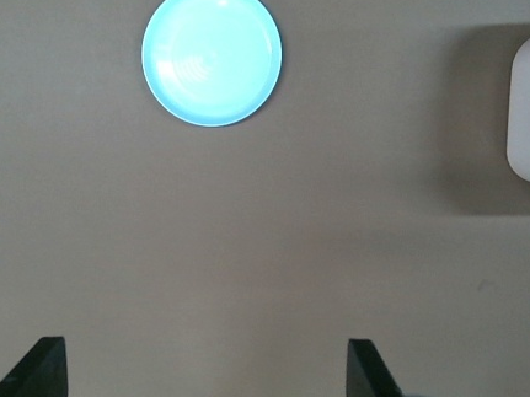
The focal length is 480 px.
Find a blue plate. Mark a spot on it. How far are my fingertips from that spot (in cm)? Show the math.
Where the fingertips would meet: at (206, 366), depth: about 16.4 cm
Blue plate: at (212, 44), depth: about 63.6 cm
Forward = object depth - fingertip depth = 63.6 - 16.4 = 47.2 cm
Right of the fingertips: about -2.2 cm
Down from the fingertips: about -25.1 cm
Distance = sqrt(forward^2 + right^2 + down^2) = sqrt(47.2^2 + (-2.2)^2 + (-25.1)^2) = 53.5 cm
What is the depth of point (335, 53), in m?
0.641
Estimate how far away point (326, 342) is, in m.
0.709
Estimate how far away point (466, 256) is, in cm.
67.9
